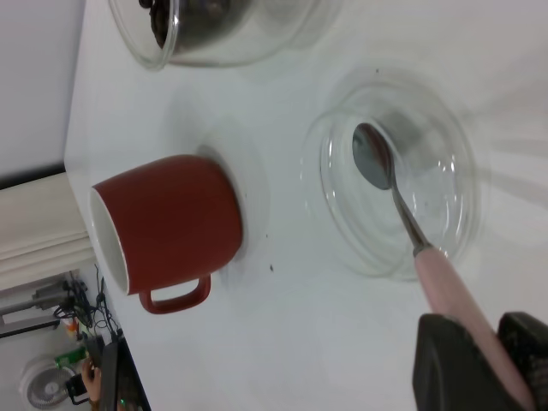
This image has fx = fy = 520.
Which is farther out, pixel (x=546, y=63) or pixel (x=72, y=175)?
That would be pixel (x=72, y=175).
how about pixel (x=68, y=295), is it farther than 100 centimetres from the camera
yes
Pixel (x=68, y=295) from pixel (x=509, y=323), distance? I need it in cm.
206.0 centimetres
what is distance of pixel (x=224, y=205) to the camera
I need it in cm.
Approximately 36.3 centimetres.
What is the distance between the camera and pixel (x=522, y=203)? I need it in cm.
That's 18.1 centimetres.
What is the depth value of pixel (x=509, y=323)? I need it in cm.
Estimated at 12.0 centimetres.
